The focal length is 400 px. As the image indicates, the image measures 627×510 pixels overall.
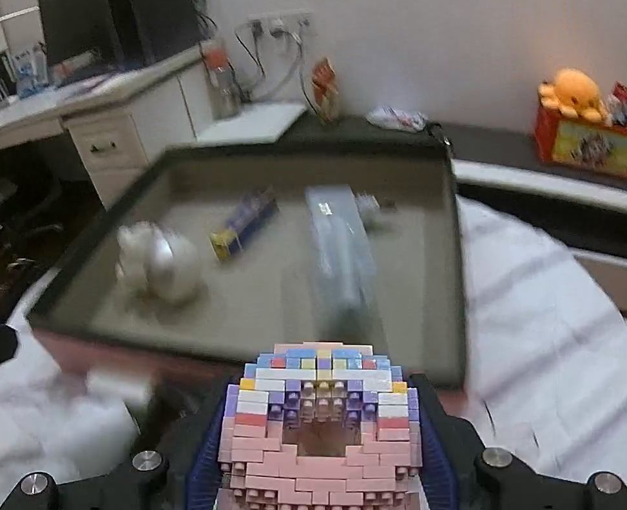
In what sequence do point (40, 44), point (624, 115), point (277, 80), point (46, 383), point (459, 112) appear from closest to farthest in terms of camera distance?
point (46, 383)
point (624, 115)
point (459, 112)
point (277, 80)
point (40, 44)

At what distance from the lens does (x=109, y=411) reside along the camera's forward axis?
7.23 inches

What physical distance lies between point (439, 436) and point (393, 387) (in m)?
0.022

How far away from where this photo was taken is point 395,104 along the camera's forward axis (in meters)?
1.271

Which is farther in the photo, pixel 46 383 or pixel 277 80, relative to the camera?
pixel 277 80

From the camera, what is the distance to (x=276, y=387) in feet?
0.318

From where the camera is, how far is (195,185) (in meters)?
0.400

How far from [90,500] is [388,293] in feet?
0.764

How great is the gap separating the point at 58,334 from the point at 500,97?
131.8 centimetres

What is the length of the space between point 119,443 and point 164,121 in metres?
1.137

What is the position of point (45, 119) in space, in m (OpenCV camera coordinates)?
(-0.899, -0.474, 1.061)

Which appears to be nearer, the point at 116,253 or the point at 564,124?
the point at 116,253

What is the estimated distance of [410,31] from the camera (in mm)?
1091

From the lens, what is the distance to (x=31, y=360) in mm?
260

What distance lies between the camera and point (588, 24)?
0.843 m

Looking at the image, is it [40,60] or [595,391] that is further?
[40,60]

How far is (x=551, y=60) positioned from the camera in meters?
0.973

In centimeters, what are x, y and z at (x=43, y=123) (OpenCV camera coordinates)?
(-91.4, -46.6, 107.1)

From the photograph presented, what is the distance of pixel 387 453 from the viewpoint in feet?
0.279

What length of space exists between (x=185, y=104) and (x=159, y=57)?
0.614ft

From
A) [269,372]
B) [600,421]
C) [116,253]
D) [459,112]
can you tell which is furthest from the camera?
[459,112]

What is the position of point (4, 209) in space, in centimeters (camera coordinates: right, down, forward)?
(-142.4, -24.3, 142.2)

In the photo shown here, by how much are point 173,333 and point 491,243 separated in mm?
254
